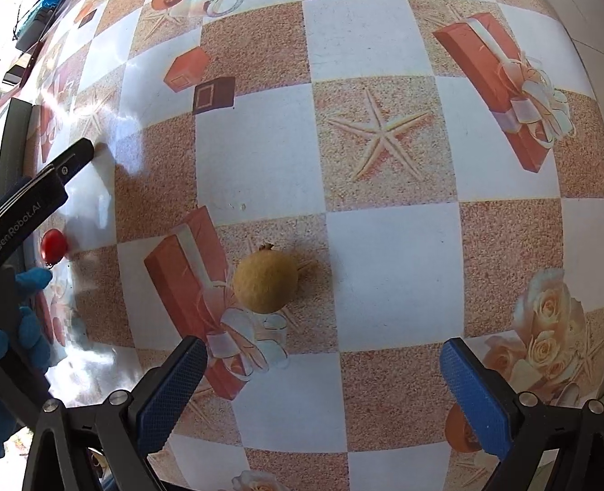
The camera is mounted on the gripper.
Point x=237, y=426 has a depth from the camera of 0.160 m.
The photo places point x=260, y=330 at a depth of 0.153 m.
The distance separating point x=138, y=295 and point x=260, y=330 is roughly 0.092 m.
In this photo, of point x=138, y=295 and point x=316, y=172, the more distant one is point x=138, y=295.
In the real scene, point x=237, y=426 and point x=466, y=46 are separated by 0.294 m, point to point.
The vector from point x=401, y=228 to point x=433, y=94 has a length of 0.081 m.
